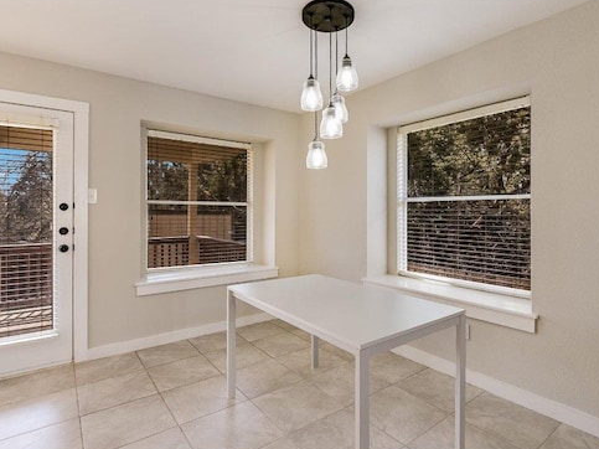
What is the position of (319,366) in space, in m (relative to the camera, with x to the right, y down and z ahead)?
(0.17, 1.14, 2.77)

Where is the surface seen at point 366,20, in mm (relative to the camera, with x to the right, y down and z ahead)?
(410, -1236, 2017)

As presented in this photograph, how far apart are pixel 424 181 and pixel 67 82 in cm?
310

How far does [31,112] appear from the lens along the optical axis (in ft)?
8.89

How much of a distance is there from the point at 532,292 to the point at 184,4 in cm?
272

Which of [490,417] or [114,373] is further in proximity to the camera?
[114,373]

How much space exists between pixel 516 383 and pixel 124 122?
12.0 ft

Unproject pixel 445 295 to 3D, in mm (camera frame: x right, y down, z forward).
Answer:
(1099, 531, 2505)

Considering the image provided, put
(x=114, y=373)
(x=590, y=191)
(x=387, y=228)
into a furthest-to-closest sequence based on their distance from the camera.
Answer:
(x=387, y=228) → (x=114, y=373) → (x=590, y=191)

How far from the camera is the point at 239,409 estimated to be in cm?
220

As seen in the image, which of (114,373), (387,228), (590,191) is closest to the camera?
(590,191)

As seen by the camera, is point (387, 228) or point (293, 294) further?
point (387, 228)

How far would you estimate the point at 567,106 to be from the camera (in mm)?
1903

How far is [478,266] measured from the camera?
262 centimetres

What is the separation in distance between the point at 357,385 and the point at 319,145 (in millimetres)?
1254

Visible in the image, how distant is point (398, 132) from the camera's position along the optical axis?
3199 mm

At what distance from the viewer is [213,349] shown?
3186 millimetres

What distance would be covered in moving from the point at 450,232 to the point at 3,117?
11.7 ft

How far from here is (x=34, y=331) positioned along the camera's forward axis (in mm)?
2796

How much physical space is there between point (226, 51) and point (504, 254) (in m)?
2.53

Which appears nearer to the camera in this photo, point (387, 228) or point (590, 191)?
point (590, 191)

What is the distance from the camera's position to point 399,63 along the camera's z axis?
263cm

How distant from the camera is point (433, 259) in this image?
2.97 m
